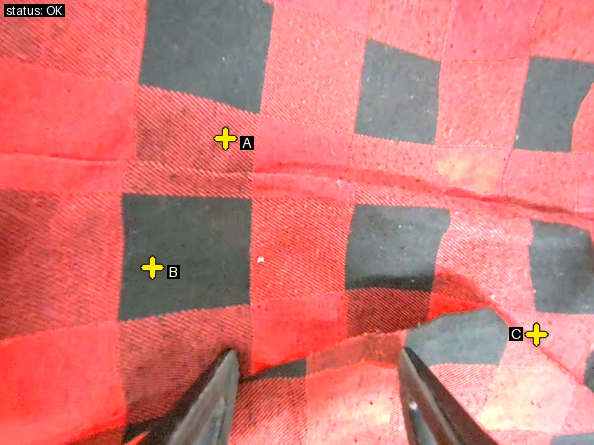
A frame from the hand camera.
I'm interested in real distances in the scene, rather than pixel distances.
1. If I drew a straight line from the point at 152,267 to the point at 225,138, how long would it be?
0.046 meters
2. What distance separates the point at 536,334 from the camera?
0.101 meters
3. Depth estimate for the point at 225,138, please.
0.087 meters
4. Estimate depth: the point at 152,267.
0.084 meters
